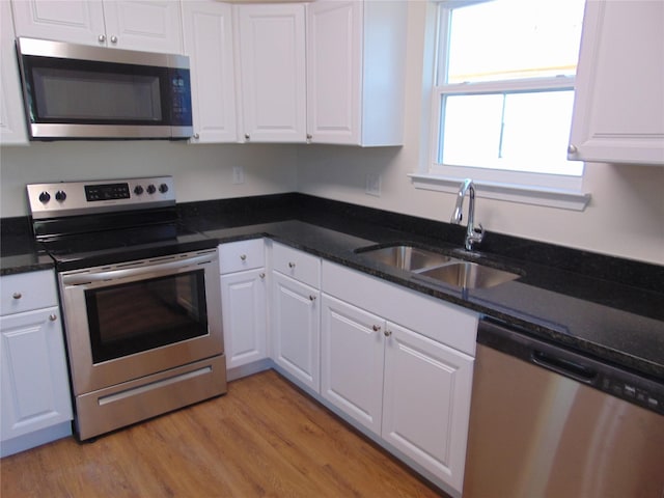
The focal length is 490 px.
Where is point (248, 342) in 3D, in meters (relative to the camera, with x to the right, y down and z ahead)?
(-0.47, 0.53, 2.75)

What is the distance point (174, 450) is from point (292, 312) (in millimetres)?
848

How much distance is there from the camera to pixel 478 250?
7.42ft

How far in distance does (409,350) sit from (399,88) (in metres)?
1.34

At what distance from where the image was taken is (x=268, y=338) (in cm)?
283

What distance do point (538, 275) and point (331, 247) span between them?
0.91m

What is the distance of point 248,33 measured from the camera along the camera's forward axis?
2602 mm

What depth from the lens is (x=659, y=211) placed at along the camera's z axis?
1.71 meters

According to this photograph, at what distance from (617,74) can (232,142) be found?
6.38ft

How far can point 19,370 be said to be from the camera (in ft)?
6.86

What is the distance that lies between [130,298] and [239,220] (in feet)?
2.88

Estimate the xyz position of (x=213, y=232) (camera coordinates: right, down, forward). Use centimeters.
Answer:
(-63, -9, 260)

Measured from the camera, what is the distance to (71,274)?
6.80 feet

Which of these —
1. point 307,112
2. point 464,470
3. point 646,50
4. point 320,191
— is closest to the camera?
point 646,50

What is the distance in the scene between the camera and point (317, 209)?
3.26m

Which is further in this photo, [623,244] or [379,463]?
[379,463]

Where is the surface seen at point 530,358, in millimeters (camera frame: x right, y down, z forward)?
(601, 331, 1484)

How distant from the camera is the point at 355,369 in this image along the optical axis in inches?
88.1

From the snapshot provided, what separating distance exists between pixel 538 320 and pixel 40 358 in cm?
201

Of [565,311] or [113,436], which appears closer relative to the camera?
[565,311]

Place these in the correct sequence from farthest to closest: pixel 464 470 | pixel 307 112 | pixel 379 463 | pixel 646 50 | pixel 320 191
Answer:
pixel 320 191 > pixel 307 112 > pixel 379 463 > pixel 464 470 > pixel 646 50

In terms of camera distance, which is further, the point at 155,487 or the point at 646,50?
the point at 155,487

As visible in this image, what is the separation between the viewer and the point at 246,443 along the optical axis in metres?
2.29
